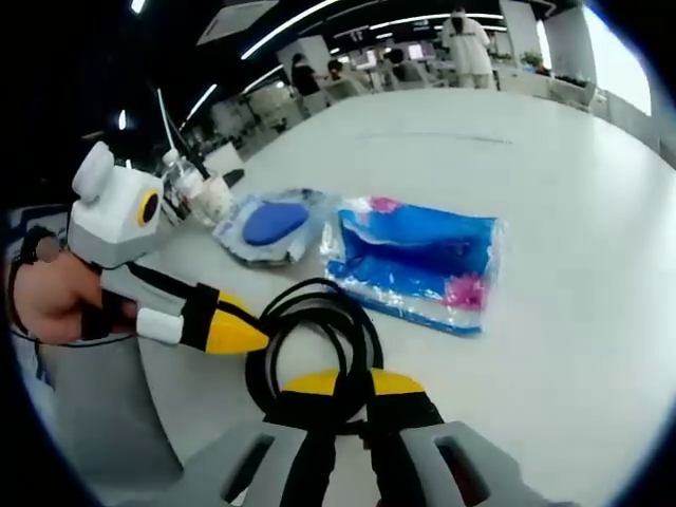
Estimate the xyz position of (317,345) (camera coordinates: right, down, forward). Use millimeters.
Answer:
(-22, 61, 155)

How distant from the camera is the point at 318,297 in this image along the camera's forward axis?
0.176m

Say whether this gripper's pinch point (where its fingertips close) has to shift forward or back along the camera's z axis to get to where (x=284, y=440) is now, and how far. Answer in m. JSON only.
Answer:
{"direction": "back", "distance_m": 0.079}

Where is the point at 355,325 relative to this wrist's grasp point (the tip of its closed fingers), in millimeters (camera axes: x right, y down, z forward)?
(-6, -12, 20)

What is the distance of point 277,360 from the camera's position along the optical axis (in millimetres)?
156

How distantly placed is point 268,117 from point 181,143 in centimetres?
445.2

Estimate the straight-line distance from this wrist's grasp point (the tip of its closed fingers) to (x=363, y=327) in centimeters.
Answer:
2.4

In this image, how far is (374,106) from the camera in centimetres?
61.3

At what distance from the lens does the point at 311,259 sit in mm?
217

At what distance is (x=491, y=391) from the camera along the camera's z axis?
0.095 metres

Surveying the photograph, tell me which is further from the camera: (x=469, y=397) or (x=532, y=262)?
(x=532, y=262)

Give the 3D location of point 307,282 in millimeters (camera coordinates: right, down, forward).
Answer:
(-34, 17, 186)

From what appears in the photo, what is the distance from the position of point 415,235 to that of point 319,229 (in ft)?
0.341

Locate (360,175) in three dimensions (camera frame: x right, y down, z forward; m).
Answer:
(0.018, -0.121, 0.295)

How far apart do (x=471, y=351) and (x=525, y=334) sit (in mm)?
41

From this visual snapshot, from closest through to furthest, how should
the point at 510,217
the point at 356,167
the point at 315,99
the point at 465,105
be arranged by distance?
the point at 510,217
the point at 356,167
the point at 465,105
the point at 315,99

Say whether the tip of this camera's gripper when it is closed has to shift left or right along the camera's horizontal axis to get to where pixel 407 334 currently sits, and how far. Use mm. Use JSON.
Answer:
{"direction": "right", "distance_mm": 28}

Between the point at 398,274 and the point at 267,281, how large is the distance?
0.132m

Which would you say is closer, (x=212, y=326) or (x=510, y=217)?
(x=212, y=326)

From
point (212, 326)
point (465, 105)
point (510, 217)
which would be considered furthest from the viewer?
point (465, 105)

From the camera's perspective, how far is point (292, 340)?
16.4cm

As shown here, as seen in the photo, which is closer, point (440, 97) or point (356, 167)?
point (356, 167)

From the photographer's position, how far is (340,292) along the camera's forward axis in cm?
17.1

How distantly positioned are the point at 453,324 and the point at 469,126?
15.27 inches

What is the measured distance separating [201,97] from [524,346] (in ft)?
18.585

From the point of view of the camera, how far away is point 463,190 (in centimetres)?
21.0

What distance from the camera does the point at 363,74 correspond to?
7.032 ft
